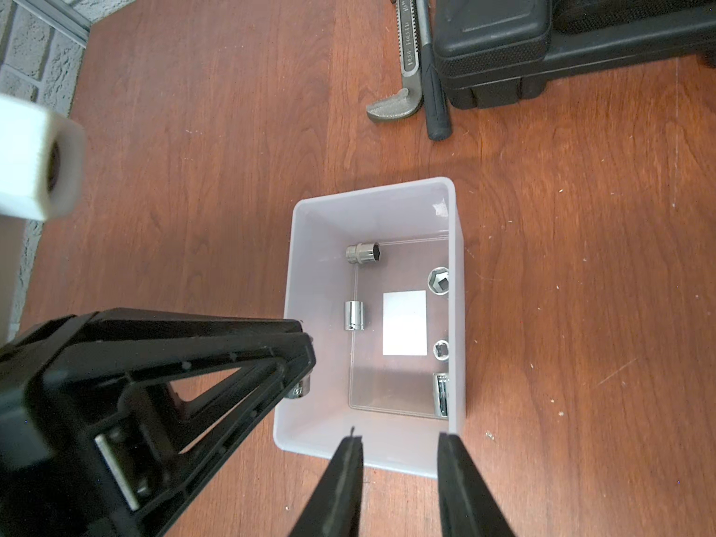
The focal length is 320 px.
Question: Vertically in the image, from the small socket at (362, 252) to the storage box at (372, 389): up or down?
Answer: down

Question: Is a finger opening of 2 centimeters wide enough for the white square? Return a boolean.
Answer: false

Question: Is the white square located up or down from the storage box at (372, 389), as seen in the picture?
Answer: up

